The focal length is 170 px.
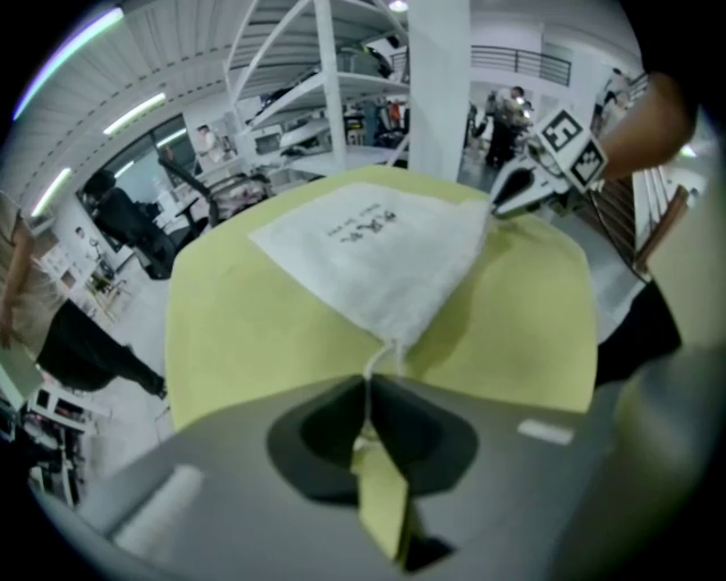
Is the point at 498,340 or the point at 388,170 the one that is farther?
the point at 388,170

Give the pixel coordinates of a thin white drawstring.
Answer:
(370,368)

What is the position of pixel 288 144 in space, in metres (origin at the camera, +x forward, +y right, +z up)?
(0.874, -0.508, 0.980)

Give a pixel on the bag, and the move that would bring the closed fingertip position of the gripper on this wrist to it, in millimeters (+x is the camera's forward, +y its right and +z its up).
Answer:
(374, 244), offset (91, 4, 109)

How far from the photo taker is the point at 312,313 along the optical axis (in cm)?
15.5

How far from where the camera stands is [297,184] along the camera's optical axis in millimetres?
2030

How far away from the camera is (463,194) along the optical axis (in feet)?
1.037

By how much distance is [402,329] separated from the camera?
13.4 cm

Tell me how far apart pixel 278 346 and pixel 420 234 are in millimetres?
206

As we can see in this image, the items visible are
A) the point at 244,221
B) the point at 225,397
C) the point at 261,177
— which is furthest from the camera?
the point at 261,177

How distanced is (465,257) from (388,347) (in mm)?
137

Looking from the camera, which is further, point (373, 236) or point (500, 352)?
point (373, 236)

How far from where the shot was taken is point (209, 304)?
0.167m

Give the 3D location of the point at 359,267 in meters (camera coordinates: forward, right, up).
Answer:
(0.180, -0.006, 0.025)

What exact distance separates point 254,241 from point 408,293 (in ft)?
0.818

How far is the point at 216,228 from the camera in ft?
0.966

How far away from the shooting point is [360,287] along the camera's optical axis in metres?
0.164

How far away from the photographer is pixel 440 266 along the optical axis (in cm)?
17.3

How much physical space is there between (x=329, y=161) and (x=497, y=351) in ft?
3.648
